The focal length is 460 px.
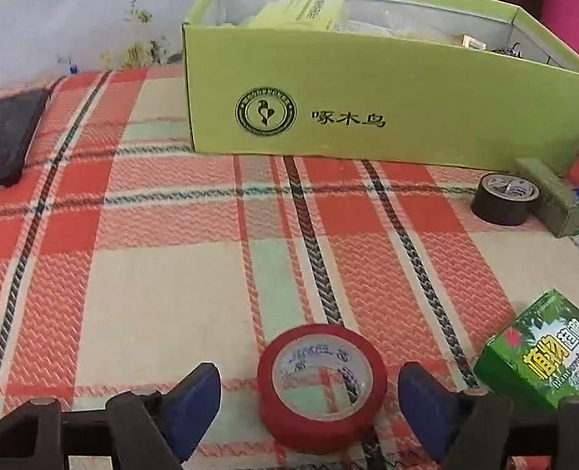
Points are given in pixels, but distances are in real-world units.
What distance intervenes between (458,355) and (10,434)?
0.173 metres

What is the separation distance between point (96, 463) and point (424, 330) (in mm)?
147

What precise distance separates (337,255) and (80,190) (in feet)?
0.515

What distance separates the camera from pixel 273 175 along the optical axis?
0.277 m

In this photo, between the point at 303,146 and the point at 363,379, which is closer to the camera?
the point at 363,379

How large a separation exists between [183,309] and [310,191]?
4.22 inches

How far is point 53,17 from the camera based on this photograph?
0.374m

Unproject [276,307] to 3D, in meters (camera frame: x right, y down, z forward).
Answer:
(-0.006, 0.032, 0.203)

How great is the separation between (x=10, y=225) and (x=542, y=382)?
0.282 m

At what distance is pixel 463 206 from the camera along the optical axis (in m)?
0.270

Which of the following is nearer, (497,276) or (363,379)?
(363,379)

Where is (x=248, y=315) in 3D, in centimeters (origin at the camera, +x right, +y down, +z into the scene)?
(-1.8, 3.5, 19.9)

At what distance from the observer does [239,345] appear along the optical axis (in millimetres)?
187

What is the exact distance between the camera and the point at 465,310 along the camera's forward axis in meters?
0.207

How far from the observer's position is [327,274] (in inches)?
8.63

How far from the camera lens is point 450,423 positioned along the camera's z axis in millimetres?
98

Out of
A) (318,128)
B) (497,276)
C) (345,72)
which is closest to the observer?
(497,276)

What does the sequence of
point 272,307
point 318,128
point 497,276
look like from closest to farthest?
point 272,307 < point 497,276 < point 318,128

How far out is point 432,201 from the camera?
27.0 cm

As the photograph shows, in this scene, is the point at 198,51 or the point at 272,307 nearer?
the point at 272,307

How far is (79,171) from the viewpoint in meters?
0.271

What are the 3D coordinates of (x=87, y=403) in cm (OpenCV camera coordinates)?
(-8.0, 6.6, 16.1)

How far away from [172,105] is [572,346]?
1.017 feet
